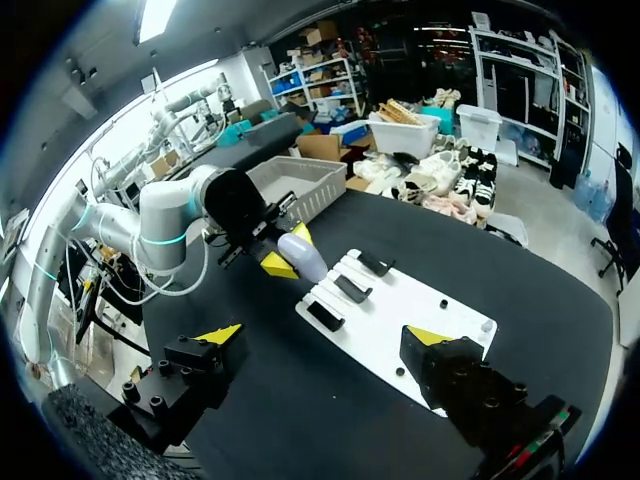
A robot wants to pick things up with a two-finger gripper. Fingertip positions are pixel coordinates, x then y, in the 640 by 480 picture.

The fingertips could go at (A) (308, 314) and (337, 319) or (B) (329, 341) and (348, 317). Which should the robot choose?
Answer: B

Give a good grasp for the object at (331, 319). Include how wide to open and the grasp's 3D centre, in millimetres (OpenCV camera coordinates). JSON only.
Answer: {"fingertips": [[318, 330], [337, 310]], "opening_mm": 42, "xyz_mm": [6, 106, 308]}

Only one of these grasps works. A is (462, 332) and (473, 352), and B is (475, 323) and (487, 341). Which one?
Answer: B

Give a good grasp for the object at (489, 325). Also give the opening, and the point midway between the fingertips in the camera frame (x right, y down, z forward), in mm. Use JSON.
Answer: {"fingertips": [[475, 322], [489, 340]], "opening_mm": 36, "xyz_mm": [224, 114, 221]}

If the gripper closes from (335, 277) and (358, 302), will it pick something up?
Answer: No

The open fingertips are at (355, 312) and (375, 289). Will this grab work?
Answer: Yes

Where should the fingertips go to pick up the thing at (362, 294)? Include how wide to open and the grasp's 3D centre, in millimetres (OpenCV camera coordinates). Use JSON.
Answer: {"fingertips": [[345, 304], [361, 285]], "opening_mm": 42, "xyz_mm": [46, 69, 328]}

